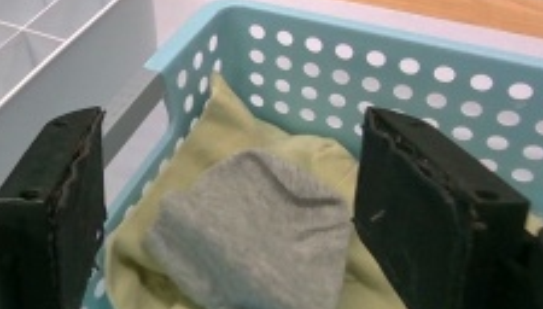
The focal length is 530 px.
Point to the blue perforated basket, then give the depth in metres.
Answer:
[522,124], 0.246 metres

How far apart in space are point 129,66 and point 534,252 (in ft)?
0.905

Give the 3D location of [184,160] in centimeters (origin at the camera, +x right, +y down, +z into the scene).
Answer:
(-4.3, 0.3, 25.2)

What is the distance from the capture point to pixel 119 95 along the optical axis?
8.51 inches

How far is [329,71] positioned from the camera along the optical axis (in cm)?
26.5

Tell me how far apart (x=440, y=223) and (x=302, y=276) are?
0.456 ft

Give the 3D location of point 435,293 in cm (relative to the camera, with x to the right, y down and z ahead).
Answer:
(2.3, 2.0, 8.2)

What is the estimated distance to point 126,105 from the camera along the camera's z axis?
21.2 cm

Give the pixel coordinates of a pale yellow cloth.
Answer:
[155, 273]

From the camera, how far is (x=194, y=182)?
0.244 metres

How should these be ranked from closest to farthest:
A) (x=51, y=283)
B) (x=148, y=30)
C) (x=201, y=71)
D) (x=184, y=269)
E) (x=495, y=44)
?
1. (x=51, y=283)
2. (x=184, y=269)
3. (x=201, y=71)
4. (x=148, y=30)
5. (x=495, y=44)

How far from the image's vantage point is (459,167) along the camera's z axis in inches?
3.29

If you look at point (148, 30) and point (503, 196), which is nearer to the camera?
point (503, 196)

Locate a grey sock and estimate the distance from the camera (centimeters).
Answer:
(257,247), 21.1 centimeters

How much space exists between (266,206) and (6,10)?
9.78 inches

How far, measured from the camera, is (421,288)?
8.5cm

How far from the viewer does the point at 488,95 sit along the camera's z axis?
0.795 ft

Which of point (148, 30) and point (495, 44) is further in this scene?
point (495, 44)

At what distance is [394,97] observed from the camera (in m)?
0.263

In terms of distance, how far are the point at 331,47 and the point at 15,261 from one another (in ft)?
0.681
